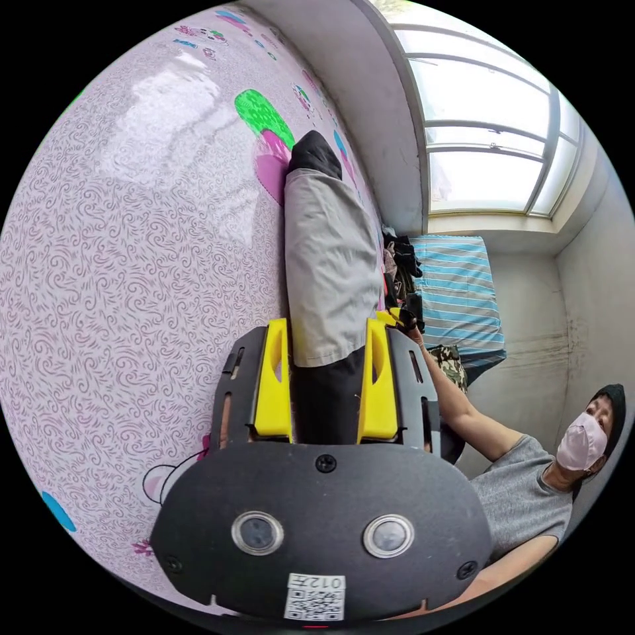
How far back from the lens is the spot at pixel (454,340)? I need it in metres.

1.525 metres

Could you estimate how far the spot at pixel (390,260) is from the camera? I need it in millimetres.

1462 millimetres

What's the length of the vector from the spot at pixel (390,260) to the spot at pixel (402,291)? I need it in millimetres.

276 millimetres

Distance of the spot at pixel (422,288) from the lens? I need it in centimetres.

177.6 centimetres

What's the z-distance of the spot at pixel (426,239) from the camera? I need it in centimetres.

190.6 centimetres

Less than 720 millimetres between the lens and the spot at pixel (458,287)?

no

